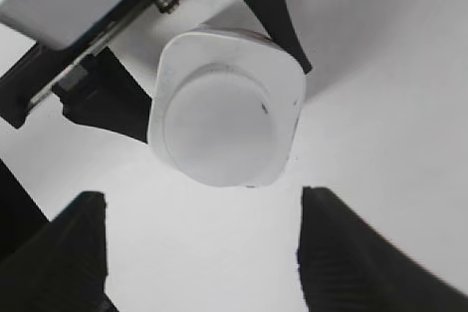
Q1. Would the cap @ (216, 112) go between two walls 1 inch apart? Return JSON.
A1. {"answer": false}

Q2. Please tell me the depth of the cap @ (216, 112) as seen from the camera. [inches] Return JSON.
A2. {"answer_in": 6.7}

